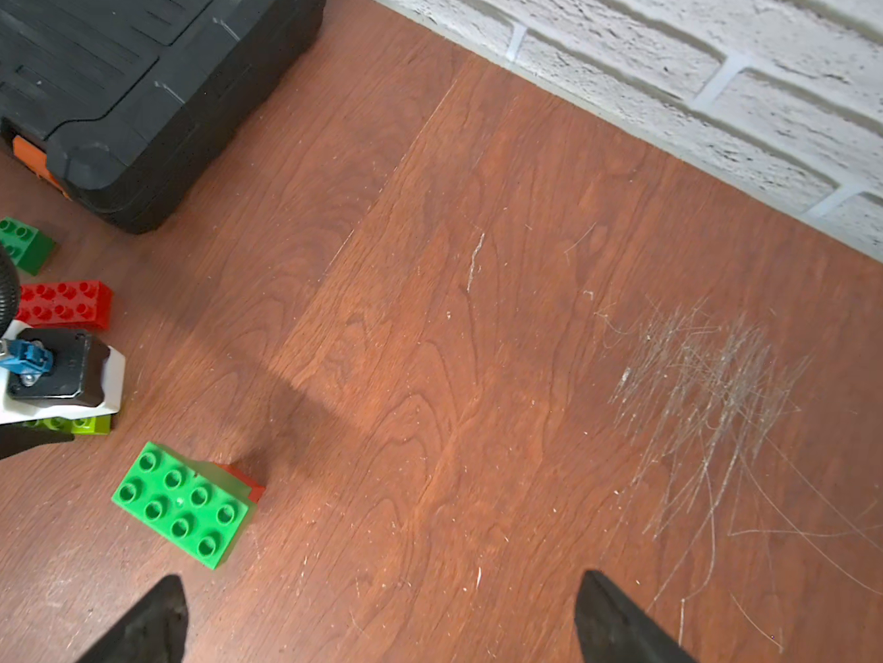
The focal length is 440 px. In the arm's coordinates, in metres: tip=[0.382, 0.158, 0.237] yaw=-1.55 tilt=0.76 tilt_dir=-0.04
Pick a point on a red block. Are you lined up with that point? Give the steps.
Red block: at (51, 303)
Going straight down, the gripper lands at: (369, 525)
Error right in the picture ≈ -0.240 m
Error up in the picture ≈ 0.146 m
Picture right, in the arm's axes = (cos(yaw), sin(yaw)) = (cos(-1.55), sin(-1.55)) = (0.021, -1.000)
Picture up, in the arm's axes = (-sin(yaw), cos(yaw)) = (1.000, 0.021)
Move = error right * picture right + error up * picture up = -0.240 * (0.021, -1.000) + 0.146 * (1.000, 0.021) = (0.141, 0.243) m
Goal = tip + move = (0.382, 0.158) + (0.141, 0.243) = (0.523, 0.401) m
Length of the move = sqrt(0.141^2 + 0.243^2) = 0.281 m
Lined up (within 0.02 m)? 0.281 >= 0.02, so no
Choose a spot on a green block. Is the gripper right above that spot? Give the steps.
Green block: at (196, 512)
Going straight down, the gripper lands at: (369, 525)
Error right in the picture ≈ -0.089 m
Error up in the picture ≈ 0.012 m
Picture right, in the arm's axes = (cos(yaw), sin(yaw)) = (cos(-1.55), sin(-1.55)) = (0.021, -1.000)
Picture up, in the arm's axes = (-sin(yaw), cos(yaw)) = (1.000, 0.021)
Move = error right * picture right + error up * picture up = -0.089 * (0.021, -1.000) + 0.012 * (1.000, 0.021) = (0.010, 0.089) m
Goal = tip + move = (0.382, 0.158) + (0.010, 0.089) = (0.392, 0.247) m
Length of the move = sqrt(0.010^2 + 0.089^2) = 0.090 m
Lined up (within 0.02 m)? 0.090 >= 0.02, so no
